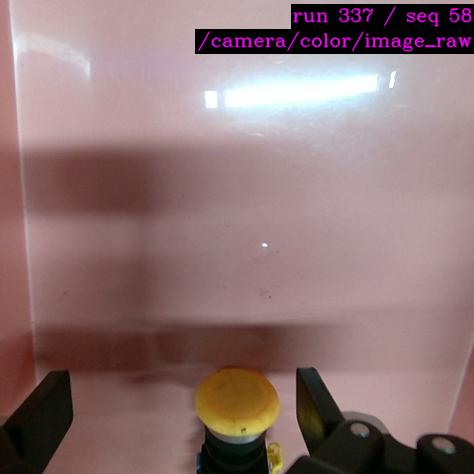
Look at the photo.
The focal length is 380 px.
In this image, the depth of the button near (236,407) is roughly 16.7 cm.
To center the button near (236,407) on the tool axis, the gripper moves 2.3 cm to the right and 1.5 cm down.
